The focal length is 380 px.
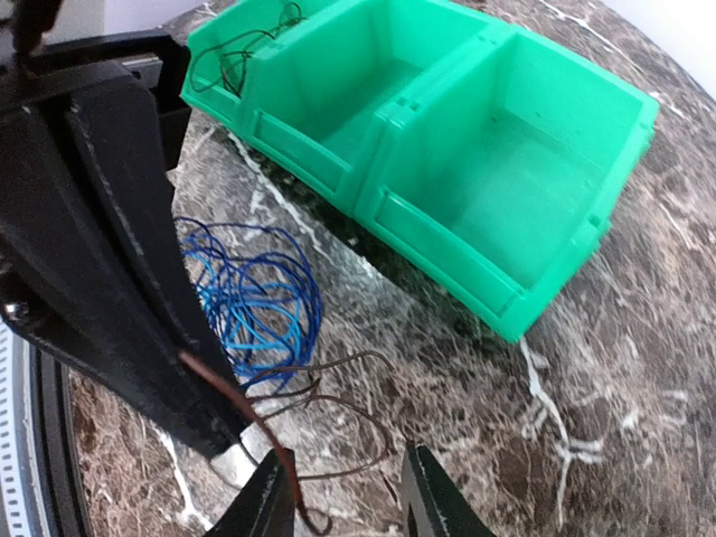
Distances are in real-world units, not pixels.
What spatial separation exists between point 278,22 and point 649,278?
40.8 cm

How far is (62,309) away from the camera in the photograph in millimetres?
54

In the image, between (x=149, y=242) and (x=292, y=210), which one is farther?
(x=292, y=210)

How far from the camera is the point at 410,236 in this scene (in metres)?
0.210

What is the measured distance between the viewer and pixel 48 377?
0.256 m

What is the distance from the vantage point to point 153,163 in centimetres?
7.1

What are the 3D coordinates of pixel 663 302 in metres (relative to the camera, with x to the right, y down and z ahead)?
(0.217, 0.023, 0.201)

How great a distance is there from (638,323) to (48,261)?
0.936 feet

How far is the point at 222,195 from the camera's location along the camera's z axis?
297mm

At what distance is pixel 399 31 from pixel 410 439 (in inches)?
12.64

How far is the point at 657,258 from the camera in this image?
21.3cm

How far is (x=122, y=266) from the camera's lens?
6.4 centimetres

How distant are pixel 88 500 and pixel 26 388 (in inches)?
4.95

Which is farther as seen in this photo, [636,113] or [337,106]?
[337,106]

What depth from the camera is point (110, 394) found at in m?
0.241

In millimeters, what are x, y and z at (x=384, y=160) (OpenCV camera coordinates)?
(20, -60, 204)

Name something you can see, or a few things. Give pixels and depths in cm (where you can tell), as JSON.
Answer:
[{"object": "green bin", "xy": [503, 291], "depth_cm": 18.4}, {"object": "thin black cable", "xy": [229, 56]}]

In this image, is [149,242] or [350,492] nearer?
[149,242]
